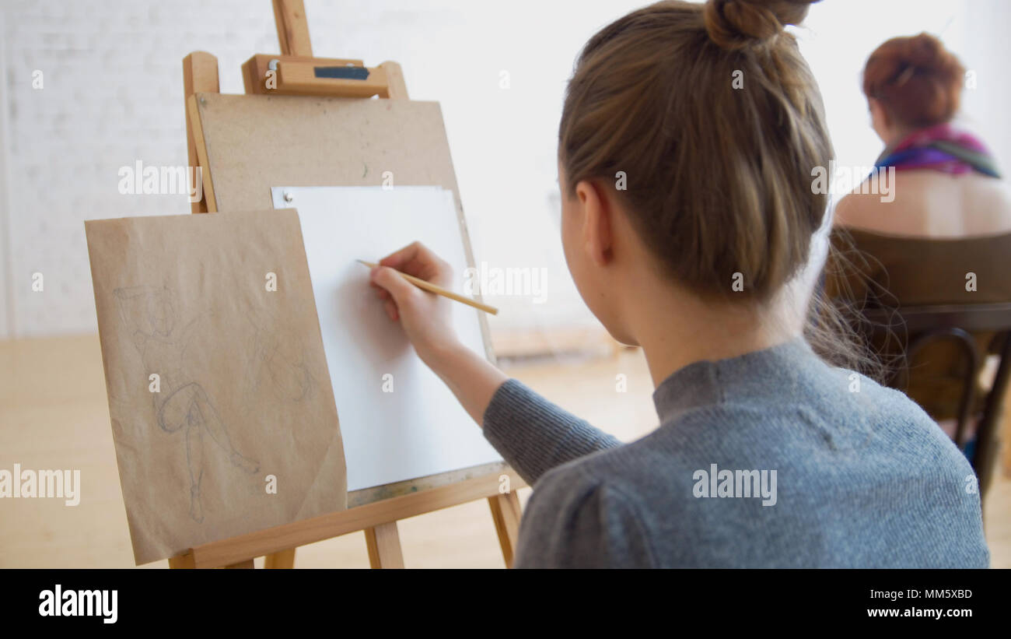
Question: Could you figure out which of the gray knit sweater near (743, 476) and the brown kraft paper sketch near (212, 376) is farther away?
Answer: the brown kraft paper sketch

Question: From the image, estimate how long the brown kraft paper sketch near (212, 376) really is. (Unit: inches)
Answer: about 14.7in

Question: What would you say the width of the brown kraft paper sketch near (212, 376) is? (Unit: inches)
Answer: about 10.0in

